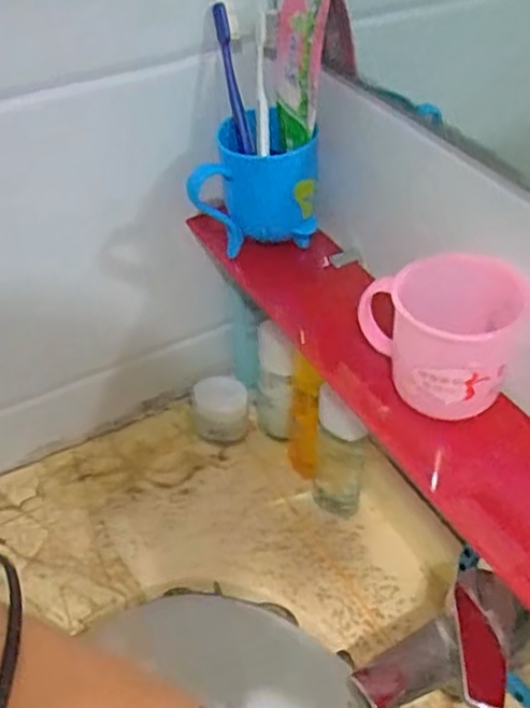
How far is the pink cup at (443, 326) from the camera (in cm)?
50.5
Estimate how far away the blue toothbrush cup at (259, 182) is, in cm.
64.2
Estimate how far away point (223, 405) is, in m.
0.791
